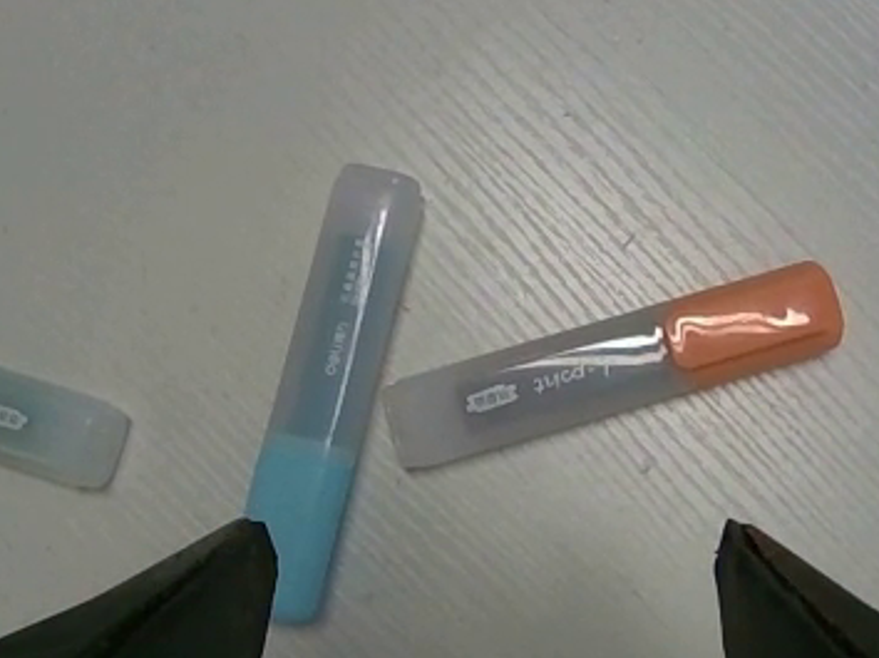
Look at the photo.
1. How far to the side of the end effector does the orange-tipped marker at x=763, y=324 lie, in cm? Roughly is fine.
6 centimeters right
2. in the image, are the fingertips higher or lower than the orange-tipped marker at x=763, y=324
lower
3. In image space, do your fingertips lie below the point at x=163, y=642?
no
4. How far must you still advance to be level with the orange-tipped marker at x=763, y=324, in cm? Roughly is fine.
9 centimeters
